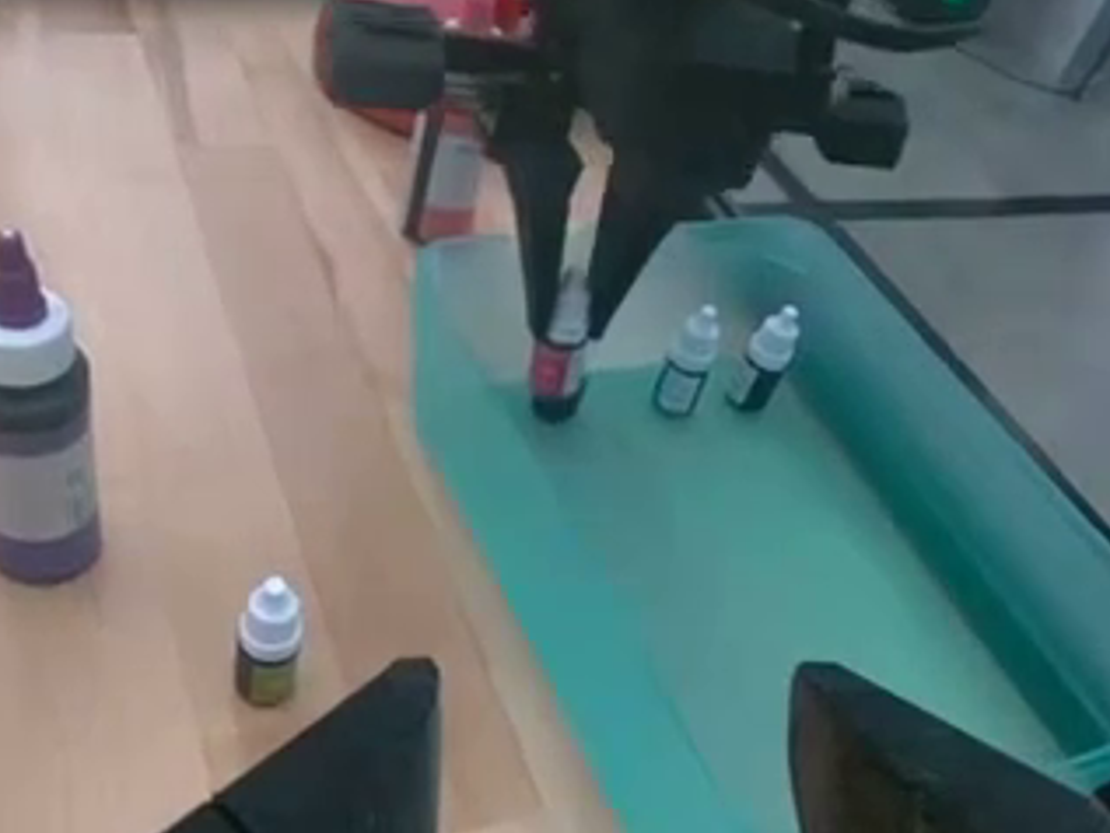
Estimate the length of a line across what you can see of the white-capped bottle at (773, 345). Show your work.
True span: about 4.8 cm
Opposite edges: (737, 407), (795, 308)
Span in the image = sqrt((795 - 737)^2 + (407 - 308)^2) = 115 px
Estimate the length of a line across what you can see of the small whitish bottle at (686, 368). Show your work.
True span: about 4.9 cm
Opposite edges: (667, 414), (714, 305)
Span in the image = sqrt((714 - 667)^2 + (414 - 305)^2) = 119 px
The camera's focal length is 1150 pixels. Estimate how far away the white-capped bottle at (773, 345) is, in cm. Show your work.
Depth = focal length * true span / span in the image = 1150 * 4.8 / 115 = 48.0 cm
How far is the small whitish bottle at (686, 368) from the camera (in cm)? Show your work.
Depth = focal length * true span / span in the image = 1150 * 4.9 / 119 = 47.4 cm
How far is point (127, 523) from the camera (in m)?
0.385
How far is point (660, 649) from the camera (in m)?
0.397
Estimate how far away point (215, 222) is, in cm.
50.6
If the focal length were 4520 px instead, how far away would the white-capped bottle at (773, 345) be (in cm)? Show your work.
Depth = focal length * true span / span in the image = 4520 * 4.8 / 115 = 188.7 cm
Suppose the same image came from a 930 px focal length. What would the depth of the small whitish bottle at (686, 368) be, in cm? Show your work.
Depth = focal length * true span / span in the image = 930 * 4.9 / 119 = 38.3 cm
